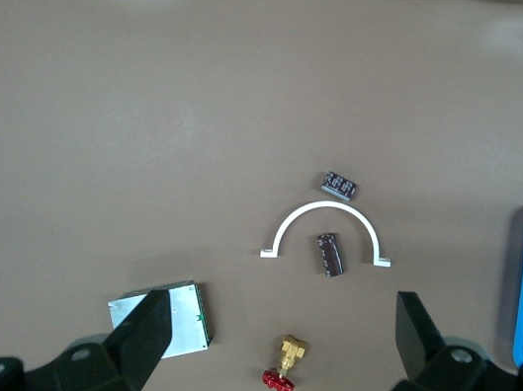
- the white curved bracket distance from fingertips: 0.42 m
